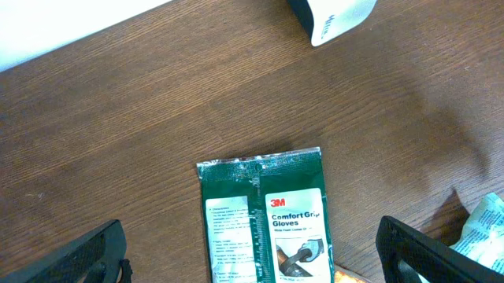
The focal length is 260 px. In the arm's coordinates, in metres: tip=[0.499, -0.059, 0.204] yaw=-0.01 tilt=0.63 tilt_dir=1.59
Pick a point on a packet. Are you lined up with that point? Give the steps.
Packet: pixel (263, 189)
Going straight down, the gripper lands at: (254, 201)
Gap right in the image ≈ 0.009 m
Gap up in the image ≈ 0.013 m
Image right, in the arm's axes = (cos(yaw), sin(yaw)) = (cos(-0.01), sin(-0.01)) = (1.000, -0.010)
Image up, in the arm's axes = (-sin(yaw), cos(yaw)) = (0.010, 1.000)
Move = gap right · image right + gap up · image up = 0.009 · (1.000, -0.010) + 0.013 · (0.010, 1.000) = (0.009, 0.013) m
Target = tip + move = (0.499, -0.059) + (0.009, 0.013) = (0.508, -0.046) m
Length of the move = √(0.009² + 0.013²) = 0.016 m
Lined up (within 0.02 m)? 0.016 < 0.02, so yes
